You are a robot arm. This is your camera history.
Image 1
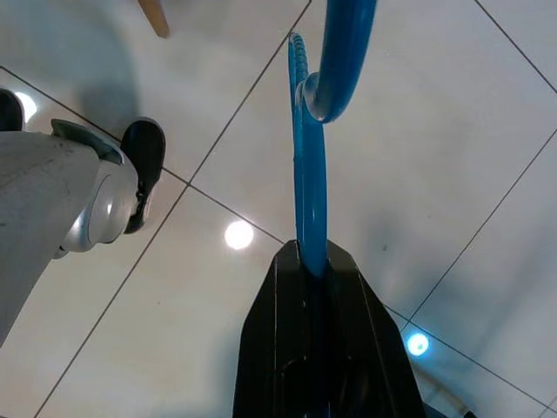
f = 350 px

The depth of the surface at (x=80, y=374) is 66 centimeters.
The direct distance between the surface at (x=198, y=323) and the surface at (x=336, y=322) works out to 67 centimeters.
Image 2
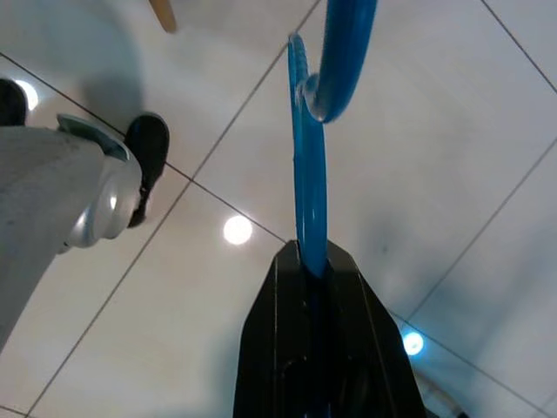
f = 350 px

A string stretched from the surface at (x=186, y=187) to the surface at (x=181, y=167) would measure 4 centimeters.
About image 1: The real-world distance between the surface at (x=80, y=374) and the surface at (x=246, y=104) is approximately 59 centimeters.
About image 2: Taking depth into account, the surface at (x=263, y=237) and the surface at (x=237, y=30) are 36 centimeters apart.
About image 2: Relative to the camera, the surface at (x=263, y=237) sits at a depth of 68 centimeters.
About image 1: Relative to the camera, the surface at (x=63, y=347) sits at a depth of 64 centimeters.
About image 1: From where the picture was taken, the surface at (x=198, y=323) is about 69 centimeters away.
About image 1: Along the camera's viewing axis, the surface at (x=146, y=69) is 57 centimeters out.
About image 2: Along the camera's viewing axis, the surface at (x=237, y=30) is 56 centimeters out.
